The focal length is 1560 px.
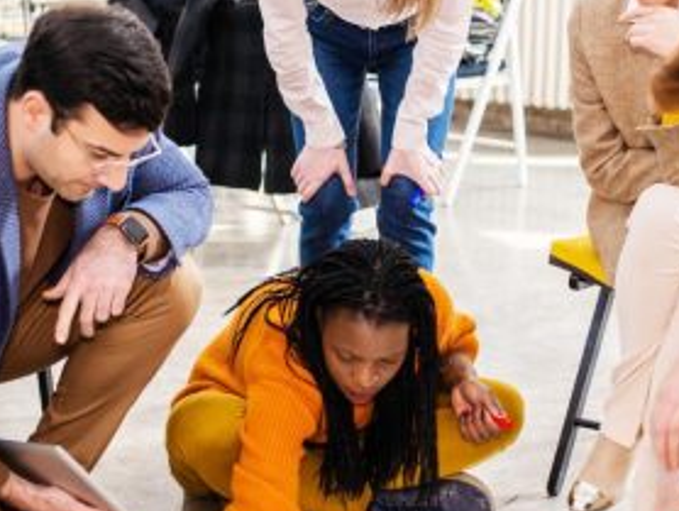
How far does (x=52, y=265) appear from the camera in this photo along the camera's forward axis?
260 cm

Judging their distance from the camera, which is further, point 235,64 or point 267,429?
point 235,64

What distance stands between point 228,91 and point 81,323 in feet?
6.22

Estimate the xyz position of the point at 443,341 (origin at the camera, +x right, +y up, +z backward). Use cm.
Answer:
(17, -14, -254)

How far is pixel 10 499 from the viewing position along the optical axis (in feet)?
7.56

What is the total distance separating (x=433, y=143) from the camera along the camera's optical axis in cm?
316

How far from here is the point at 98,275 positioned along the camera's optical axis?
2.47 metres

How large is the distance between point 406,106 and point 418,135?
7 centimetres

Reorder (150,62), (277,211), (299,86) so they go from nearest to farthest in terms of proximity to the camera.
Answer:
(150,62), (299,86), (277,211)

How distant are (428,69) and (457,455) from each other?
2.75 feet

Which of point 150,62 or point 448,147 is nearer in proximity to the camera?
point 150,62

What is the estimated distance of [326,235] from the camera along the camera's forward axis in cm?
312

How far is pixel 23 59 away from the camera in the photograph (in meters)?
2.22

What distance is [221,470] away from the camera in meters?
2.59

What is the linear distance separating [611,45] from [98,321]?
3.23 feet

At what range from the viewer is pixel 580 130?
107 inches

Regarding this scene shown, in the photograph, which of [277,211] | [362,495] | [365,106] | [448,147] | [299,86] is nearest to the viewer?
[362,495]

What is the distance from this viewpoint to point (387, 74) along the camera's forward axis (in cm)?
321

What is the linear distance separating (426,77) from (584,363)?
0.66 m

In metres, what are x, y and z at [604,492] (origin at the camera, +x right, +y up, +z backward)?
(0.46, -0.41, -2.69)

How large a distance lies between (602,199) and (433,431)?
20.3 inches

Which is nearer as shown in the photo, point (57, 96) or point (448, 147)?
point (57, 96)

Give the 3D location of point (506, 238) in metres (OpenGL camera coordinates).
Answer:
(0.51, 0.05, -4.73)
